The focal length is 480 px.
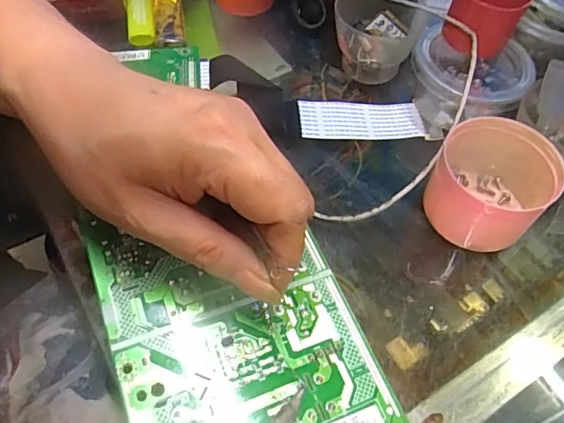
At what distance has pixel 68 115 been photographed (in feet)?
0.677

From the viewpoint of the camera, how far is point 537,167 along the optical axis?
29.2cm

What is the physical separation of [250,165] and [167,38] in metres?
0.223

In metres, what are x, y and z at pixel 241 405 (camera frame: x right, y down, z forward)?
(-0.018, 0.085, 0.210)

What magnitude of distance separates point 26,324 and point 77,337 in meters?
0.043

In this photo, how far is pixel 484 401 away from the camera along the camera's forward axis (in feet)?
0.781

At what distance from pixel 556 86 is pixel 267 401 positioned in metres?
0.244

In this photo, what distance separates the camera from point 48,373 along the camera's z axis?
35.7 centimetres

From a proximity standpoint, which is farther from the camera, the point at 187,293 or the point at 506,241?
the point at 506,241

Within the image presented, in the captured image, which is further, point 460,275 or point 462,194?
point 460,275

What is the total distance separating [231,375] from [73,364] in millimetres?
198

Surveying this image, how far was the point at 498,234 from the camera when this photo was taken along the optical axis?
0.866ft

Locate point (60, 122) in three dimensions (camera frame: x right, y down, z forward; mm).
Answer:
(-95, -38, 208)

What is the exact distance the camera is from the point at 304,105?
13.14 inches

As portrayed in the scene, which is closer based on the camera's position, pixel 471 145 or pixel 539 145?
pixel 539 145

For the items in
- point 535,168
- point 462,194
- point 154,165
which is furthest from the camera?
point 535,168

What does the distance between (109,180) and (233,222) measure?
55mm

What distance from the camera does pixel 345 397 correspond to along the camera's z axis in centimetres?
21.6

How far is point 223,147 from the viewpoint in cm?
18.8

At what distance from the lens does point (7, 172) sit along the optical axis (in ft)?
1.438

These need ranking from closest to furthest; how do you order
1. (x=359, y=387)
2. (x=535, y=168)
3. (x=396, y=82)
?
1. (x=359, y=387)
2. (x=535, y=168)
3. (x=396, y=82)

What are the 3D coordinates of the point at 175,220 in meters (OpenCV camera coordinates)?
(-0.045, 0.004, 0.205)

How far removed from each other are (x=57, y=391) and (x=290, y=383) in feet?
0.716
